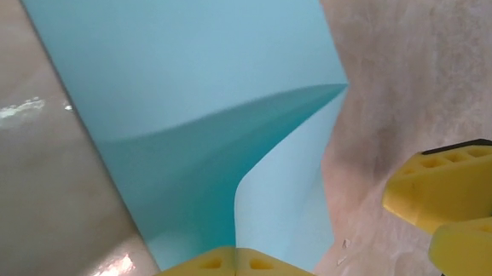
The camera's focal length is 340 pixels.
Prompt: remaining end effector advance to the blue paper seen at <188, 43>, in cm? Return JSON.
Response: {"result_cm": 4.7}

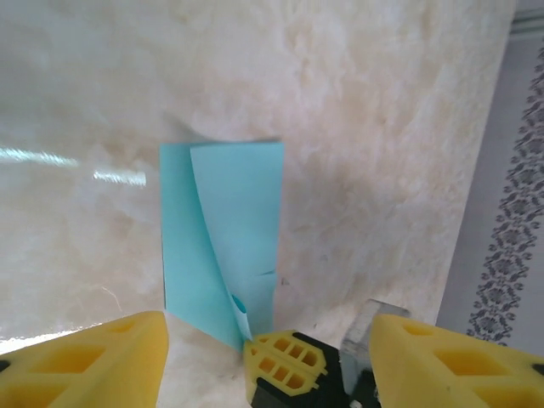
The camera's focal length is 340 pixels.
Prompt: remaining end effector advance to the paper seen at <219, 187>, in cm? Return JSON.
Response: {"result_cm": 12.6}

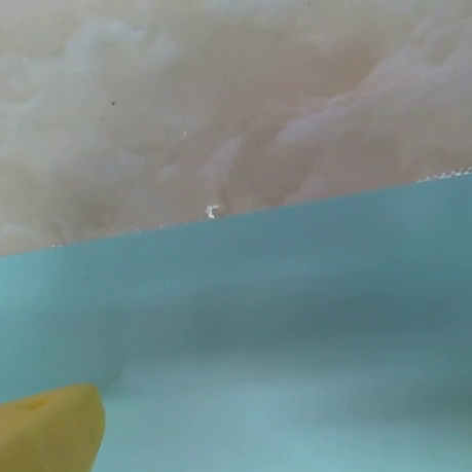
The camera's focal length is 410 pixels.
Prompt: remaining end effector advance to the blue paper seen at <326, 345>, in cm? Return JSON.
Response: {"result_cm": 0.8}

